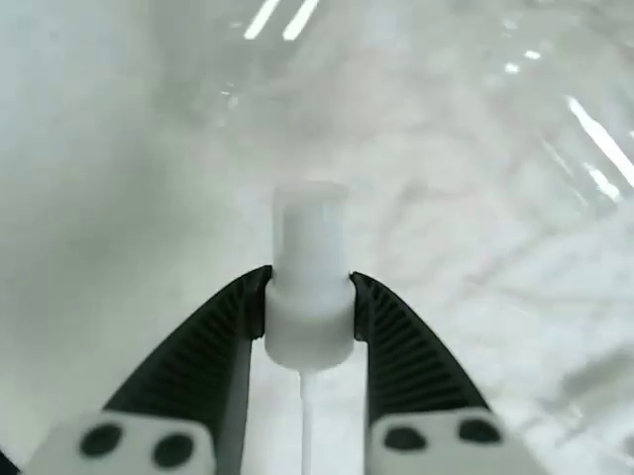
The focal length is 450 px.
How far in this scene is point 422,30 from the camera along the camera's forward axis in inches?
6.78

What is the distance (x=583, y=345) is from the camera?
19.8 cm

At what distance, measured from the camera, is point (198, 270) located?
18.1 cm

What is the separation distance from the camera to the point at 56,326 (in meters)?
0.180

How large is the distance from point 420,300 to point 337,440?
7.2 cm

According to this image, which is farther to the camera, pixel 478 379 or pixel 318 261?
pixel 478 379

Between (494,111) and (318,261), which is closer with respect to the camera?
(318,261)

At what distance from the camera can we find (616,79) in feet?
0.593

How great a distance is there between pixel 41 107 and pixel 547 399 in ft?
0.789

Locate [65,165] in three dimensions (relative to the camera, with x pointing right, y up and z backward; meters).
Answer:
(-0.099, 0.027, -0.171)

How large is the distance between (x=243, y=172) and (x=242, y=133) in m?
0.015

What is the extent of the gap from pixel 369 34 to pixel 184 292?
0.125 metres

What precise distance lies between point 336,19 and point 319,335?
0.120 m

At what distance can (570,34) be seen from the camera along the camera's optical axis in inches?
6.96

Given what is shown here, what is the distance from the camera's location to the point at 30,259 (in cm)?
17.5

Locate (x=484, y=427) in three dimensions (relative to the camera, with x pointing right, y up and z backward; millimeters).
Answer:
(27, -33, -77)

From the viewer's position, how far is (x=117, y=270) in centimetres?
17.8

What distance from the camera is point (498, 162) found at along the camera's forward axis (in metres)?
0.183

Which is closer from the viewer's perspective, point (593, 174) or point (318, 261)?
point (318, 261)

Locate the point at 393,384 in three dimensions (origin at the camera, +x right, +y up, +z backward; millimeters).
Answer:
(13, -30, -91)

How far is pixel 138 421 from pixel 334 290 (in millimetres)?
60
